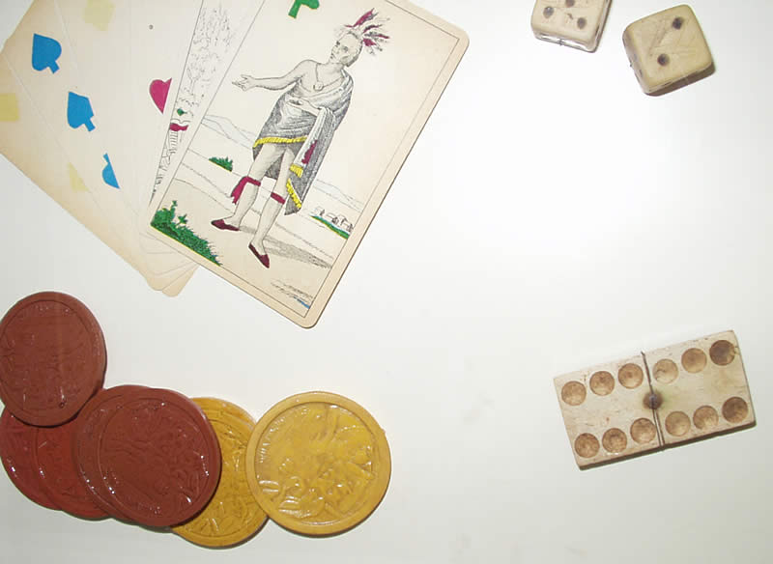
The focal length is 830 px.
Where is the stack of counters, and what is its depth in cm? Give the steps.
Position in the image: (148, 456)
Endpoints: (84, 409), (210, 498)
Span in pixels = √((210 − 84)² + (498 − 409)²) = 154 px
Real span ≈ 4.1 cm
Depth = focal length × real span ÷ span in pixels = 830 × 4.1 ÷ 154 = 22.1 cm
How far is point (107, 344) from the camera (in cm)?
23.2
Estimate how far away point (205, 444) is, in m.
0.219
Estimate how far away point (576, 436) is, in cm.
21.4
